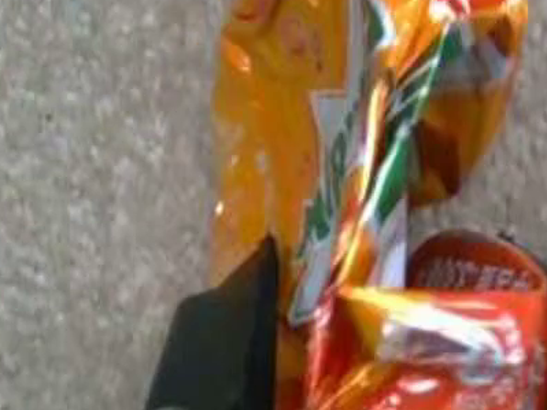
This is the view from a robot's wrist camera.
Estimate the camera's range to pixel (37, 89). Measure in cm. around 17.4 cm
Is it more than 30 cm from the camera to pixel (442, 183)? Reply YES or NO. NO
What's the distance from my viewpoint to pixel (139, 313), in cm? around 15.6 cm
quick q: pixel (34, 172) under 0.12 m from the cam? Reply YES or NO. NO
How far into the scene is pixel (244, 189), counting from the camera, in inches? around 5.2 in
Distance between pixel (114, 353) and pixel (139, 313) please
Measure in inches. around 0.3 in
